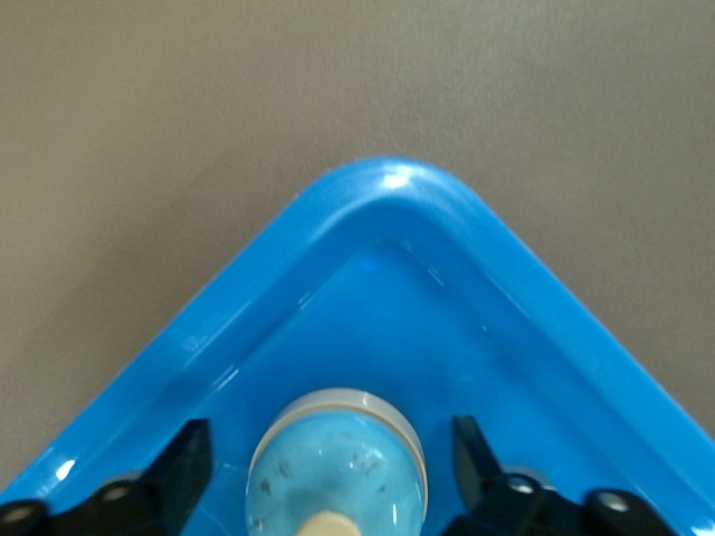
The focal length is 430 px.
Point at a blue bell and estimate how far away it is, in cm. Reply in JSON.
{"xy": [335, 470], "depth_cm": 13.0}
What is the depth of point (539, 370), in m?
0.152
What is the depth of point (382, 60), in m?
0.160
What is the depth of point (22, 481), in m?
0.135
